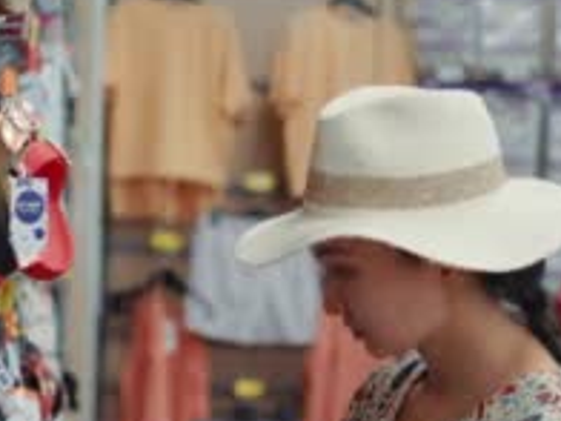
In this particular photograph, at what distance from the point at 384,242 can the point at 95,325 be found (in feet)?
12.7

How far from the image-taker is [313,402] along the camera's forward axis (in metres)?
6.20

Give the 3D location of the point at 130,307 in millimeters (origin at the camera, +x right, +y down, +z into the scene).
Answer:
(-560, 362, 6458)

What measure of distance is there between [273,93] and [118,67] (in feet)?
1.88

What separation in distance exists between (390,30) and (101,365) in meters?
1.62

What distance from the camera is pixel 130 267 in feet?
21.5

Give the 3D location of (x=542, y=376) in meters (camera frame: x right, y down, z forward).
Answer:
(0.28, 0.18, 1.89)

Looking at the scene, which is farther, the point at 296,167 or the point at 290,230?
the point at 296,167

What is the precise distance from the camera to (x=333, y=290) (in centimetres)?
194

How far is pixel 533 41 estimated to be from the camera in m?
6.29

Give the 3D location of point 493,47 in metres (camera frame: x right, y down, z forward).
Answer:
(0.75, -0.57, 6.27)

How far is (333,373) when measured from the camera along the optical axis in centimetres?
617

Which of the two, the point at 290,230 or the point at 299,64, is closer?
the point at 290,230

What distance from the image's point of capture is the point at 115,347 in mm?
6522

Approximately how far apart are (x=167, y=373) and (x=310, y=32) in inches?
52.7

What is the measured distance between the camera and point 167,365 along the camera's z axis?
6307 millimetres

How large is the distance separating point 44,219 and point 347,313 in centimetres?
41

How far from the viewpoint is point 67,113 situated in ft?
13.7

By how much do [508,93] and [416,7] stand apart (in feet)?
1.48

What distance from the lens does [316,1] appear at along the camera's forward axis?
22.2 ft
